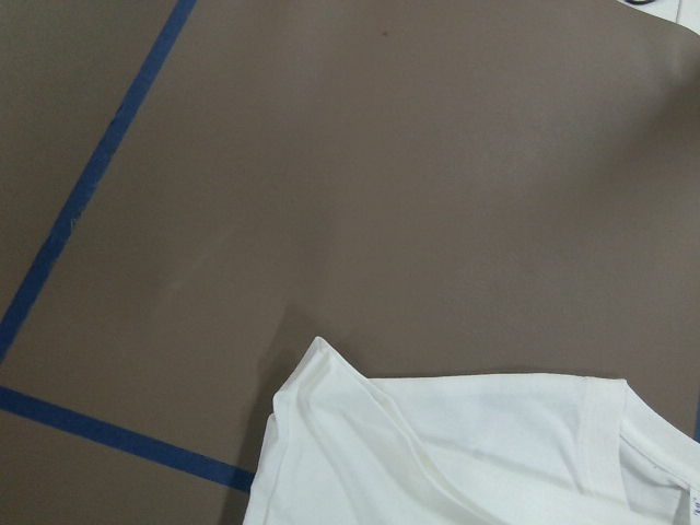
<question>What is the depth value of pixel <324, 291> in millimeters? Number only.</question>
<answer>287</answer>
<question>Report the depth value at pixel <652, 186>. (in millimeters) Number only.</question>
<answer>350</answer>
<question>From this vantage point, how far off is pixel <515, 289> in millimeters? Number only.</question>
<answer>310</answer>
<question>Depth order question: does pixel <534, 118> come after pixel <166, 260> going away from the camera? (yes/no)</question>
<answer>yes</answer>
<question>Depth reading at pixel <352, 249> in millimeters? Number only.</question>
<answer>296</answer>
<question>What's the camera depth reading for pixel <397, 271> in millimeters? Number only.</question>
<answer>298</answer>
